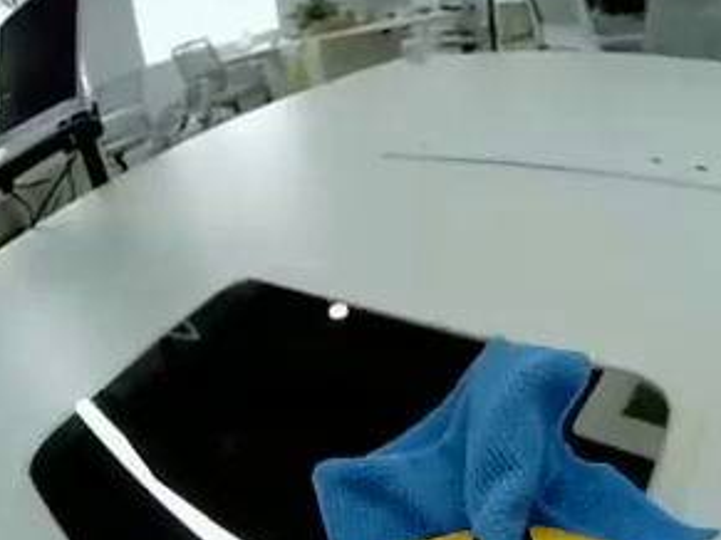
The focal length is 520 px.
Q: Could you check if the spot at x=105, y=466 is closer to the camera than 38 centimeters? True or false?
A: True.
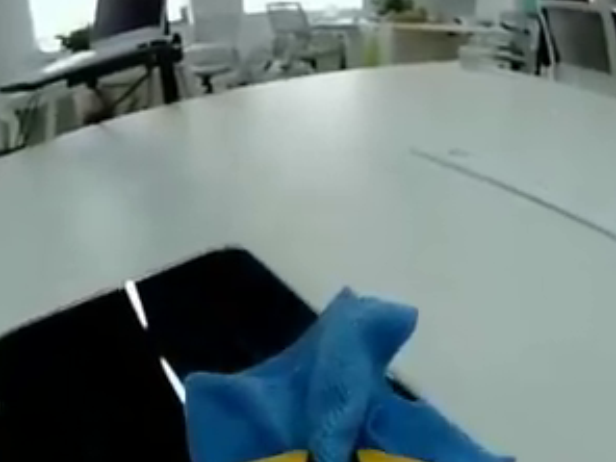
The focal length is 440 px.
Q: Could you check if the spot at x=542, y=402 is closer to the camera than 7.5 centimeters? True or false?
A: False.
